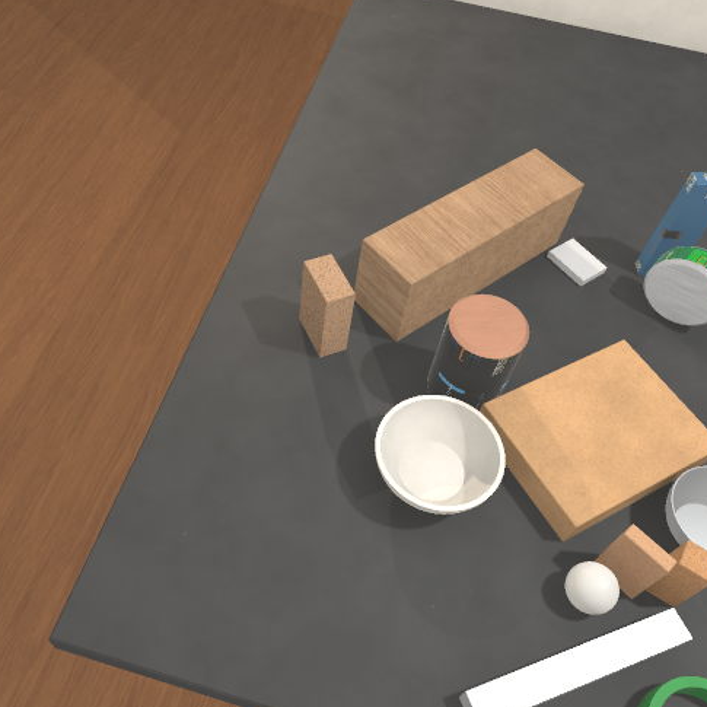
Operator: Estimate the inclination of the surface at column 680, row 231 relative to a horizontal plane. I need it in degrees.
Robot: 90 deg
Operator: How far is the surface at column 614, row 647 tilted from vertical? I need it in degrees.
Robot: 90 deg
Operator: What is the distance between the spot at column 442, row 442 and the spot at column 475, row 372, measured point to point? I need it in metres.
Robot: 0.082 m
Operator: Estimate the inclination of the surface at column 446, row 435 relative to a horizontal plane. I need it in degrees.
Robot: 48 deg
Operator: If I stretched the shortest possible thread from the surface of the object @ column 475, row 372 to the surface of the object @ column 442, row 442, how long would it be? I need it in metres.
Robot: 0.011 m
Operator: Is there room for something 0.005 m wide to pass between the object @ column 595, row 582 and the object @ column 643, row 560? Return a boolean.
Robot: true
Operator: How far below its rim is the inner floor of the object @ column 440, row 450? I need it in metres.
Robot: 0.039 m
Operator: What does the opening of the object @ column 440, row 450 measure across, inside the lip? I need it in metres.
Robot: 0.108 m
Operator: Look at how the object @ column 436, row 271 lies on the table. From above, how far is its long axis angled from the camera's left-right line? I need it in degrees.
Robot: 39 deg
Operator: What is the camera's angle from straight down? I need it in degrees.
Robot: 36 deg
